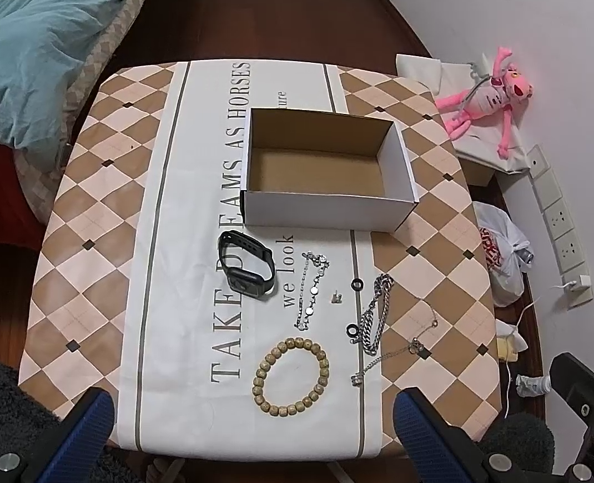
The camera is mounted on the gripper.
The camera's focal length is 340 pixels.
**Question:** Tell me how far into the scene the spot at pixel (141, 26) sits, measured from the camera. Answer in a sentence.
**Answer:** It's 130.6 centimetres away.

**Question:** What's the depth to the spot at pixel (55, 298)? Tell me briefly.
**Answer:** Depth: 31.3 centimetres.

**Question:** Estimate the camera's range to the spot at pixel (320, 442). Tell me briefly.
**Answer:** 29.2 centimetres, roughly.

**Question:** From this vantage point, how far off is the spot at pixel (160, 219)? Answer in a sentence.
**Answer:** The depth is 37.2 centimetres.

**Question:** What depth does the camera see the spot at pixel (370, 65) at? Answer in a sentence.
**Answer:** The spot at pixel (370, 65) sits about 130.2 centimetres away.

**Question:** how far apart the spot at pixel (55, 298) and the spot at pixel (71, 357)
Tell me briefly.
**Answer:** ~7.4 centimetres

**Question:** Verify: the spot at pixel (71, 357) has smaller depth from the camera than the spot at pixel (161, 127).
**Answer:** Yes

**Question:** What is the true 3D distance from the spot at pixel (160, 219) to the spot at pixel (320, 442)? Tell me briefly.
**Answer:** Just about 30.0 centimetres.

